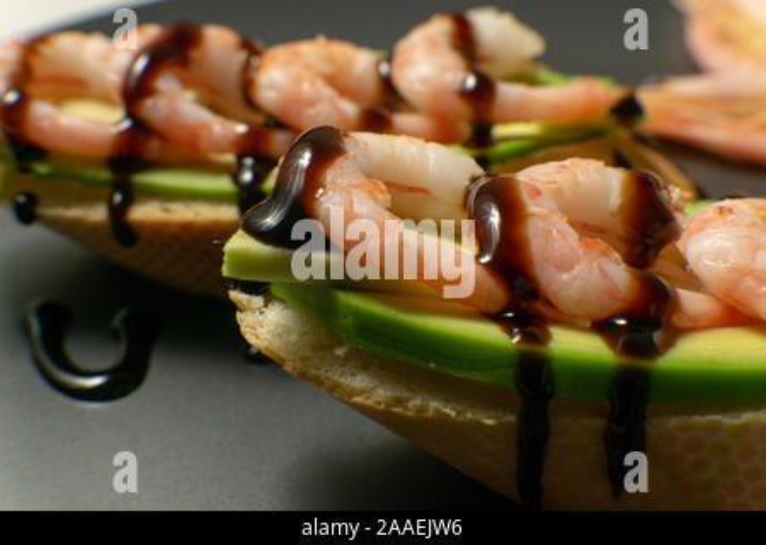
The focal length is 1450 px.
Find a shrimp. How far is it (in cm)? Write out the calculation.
Pixel: (600, 240)
Opposite edges: (501, 176), (743, 322)
Size in the image = √((743 - 501)² + (322 - 176)²) = 283 px
Actual size ≈ 4.5 cm
Distance = focal length · actual size / size in the image = 1450 · 4.5 / 283 = 23.1 cm
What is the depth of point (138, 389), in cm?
28.9
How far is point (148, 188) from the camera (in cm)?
30.5
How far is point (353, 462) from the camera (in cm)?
26.8
